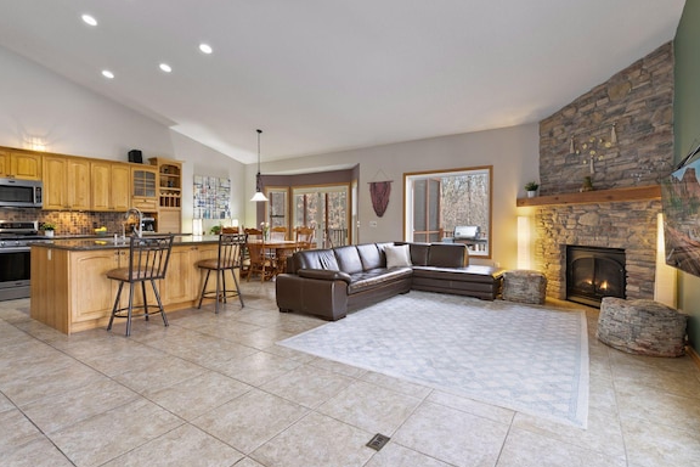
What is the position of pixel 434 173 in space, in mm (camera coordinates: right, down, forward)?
(1666, -1198, 7286)

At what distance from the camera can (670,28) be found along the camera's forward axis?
400 cm

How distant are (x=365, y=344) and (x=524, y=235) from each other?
3988mm

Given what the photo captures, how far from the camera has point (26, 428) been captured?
2045 millimetres

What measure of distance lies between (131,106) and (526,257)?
8057 millimetres

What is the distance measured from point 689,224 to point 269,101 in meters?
5.70

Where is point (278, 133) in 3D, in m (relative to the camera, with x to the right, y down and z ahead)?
(-1.52, -2.13, 7.68)

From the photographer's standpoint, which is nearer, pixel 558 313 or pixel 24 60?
pixel 558 313

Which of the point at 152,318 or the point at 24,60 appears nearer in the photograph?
the point at 152,318

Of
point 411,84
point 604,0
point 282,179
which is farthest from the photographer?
point 282,179

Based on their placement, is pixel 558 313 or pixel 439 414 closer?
pixel 439 414

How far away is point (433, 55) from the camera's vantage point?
4493 mm

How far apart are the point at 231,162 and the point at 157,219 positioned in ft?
8.87

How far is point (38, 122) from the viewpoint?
19.9 feet

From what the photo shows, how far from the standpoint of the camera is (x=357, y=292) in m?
4.84

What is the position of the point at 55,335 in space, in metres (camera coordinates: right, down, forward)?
(-3.07, 1.05, 3.71)

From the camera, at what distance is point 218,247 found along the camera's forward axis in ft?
16.8

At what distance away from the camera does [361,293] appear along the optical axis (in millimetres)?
4920

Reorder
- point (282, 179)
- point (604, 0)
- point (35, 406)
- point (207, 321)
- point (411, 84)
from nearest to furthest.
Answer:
1. point (35, 406)
2. point (604, 0)
3. point (207, 321)
4. point (411, 84)
5. point (282, 179)

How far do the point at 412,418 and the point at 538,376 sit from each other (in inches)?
50.4

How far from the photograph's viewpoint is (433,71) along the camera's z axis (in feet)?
16.0

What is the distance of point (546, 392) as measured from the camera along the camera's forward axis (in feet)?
8.65

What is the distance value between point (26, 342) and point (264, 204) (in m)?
6.93
